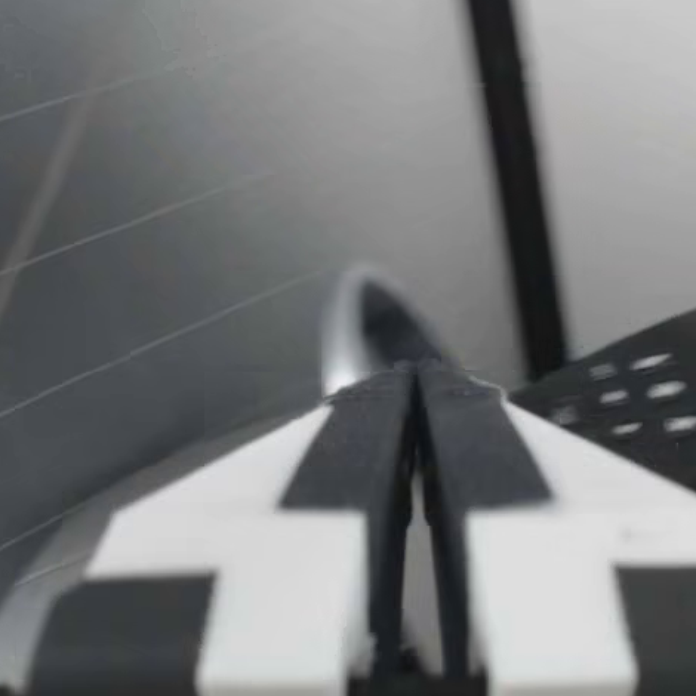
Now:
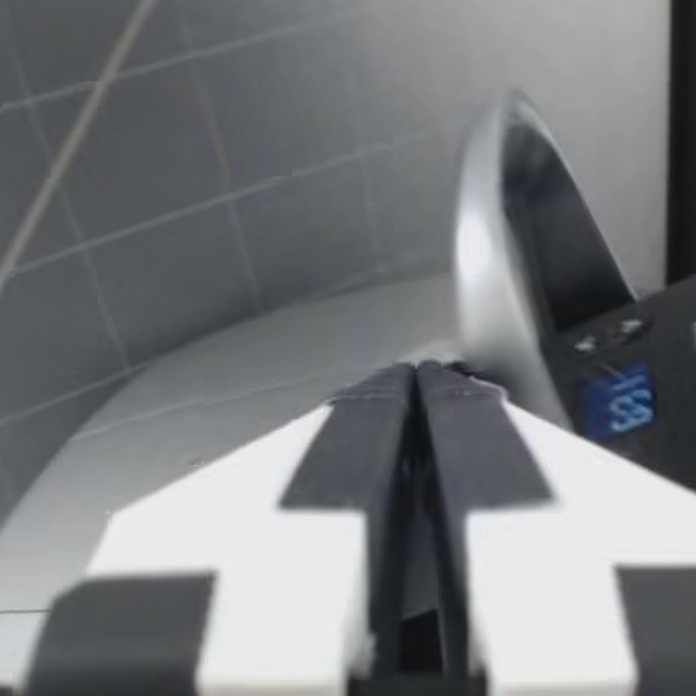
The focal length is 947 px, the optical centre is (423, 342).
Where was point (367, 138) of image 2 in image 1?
[249, 291]
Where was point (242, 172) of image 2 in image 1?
[141, 333]
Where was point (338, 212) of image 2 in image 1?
[229, 357]
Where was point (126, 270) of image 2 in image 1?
[44, 429]
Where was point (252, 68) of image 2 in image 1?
[143, 245]
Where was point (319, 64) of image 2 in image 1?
[201, 235]
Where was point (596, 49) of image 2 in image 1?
[437, 196]
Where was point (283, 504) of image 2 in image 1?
on the gripper
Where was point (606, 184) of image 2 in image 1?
[461, 306]
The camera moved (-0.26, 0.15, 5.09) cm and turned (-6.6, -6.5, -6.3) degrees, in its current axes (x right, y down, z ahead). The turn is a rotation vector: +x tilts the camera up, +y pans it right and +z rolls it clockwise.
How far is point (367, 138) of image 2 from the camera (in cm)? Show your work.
In image 1: (249, 291)
Lens distortion: small
Without the rotation = (249, 291) rotated by (6.6, 6.5, 6.3) degrees = (369, 169)
Shift in y = 169 - 138 = 31 px
Pixels from centre = 169 - 342 = -173 px
Depth = (focal length * move down - pixels from centre * move ahead) / shift = (947 * 0.15 - (-173) * 5.09) / 31 = (142.05 - (-880.57)) / 31 = 1022.62 / 31 = 33.0 cm
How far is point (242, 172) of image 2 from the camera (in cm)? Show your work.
In image 1: (141, 333)
Lens distortion: small
Without the rotation = (141, 333) rotated by (6.6, 6.5, 6.3) degrees = (261, 200)
Shift in y = 200 - 172 = 28 px
Pixels from centre = 200 - 342 = -142 px
Depth = (focal length * move down - pixels from centre * move ahead) / shift = (947 * 0.15 - (-142) * 5.09) / 28 = (142.05 - (-722.78)) / 28 = 864.83 / 28 = 30.9 cm
